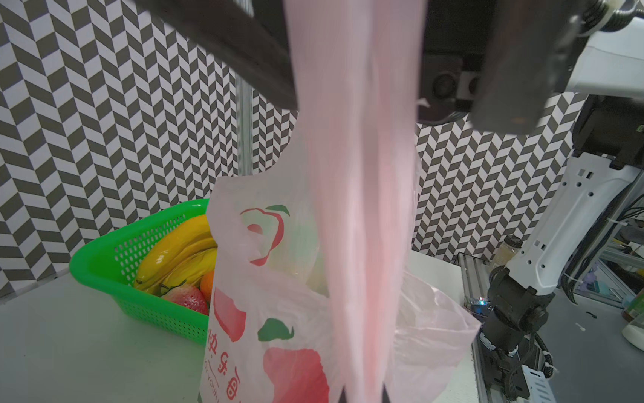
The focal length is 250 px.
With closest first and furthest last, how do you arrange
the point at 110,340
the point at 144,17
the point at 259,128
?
the point at 110,340 < the point at 144,17 < the point at 259,128

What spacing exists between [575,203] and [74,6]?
764 mm

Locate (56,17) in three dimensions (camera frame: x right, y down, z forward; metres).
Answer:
(-0.367, -0.235, 0.444)

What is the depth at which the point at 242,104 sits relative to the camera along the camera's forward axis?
77.5 cm

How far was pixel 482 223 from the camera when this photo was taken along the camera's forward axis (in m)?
0.650

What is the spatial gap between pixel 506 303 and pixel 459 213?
1.056 feet

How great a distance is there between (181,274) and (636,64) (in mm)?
598

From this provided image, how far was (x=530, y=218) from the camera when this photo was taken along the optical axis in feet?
1.976

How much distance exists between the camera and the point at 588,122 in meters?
0.303

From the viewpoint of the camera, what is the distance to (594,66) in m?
0.207

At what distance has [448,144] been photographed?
617mm

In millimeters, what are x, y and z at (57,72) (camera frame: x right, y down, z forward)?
(-382, -171, 453)

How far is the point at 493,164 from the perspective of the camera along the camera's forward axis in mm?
596

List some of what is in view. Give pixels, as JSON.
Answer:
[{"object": "strawberry", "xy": [186, 297]}, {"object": "handle", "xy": [358, 219]}]

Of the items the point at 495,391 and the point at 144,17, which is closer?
the point at 495,391

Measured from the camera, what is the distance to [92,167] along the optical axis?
0.509 m

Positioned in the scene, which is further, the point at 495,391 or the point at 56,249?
the point at 56,249

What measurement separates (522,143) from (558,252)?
335mm
